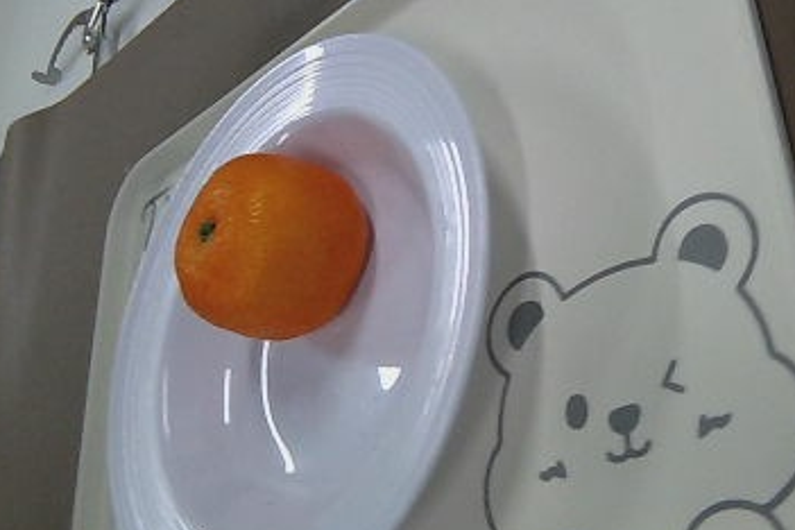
**Which has the larger depth value, the cream bear tray or the orange?**
The orange.

**Width of the orange please. Answer in metres.**
0.069 metres.

**So how far away from us is the white round plate in this picture? Answer in metres.**
0.402 metres.

